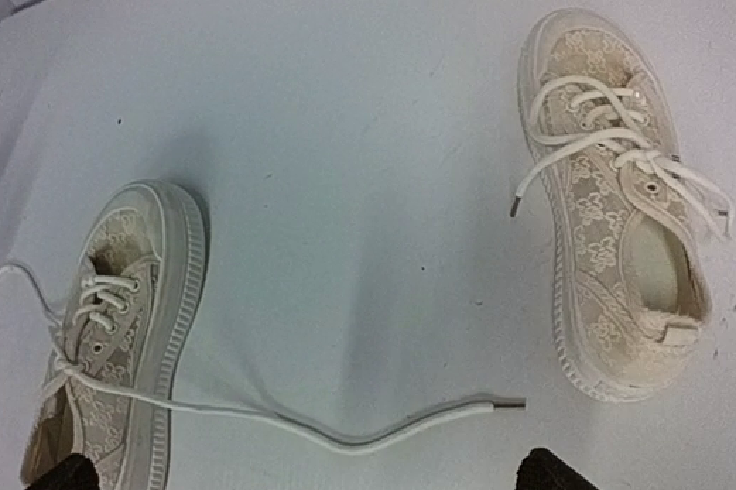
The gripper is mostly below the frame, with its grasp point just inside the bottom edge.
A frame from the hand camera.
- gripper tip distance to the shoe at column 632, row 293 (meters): 0.165
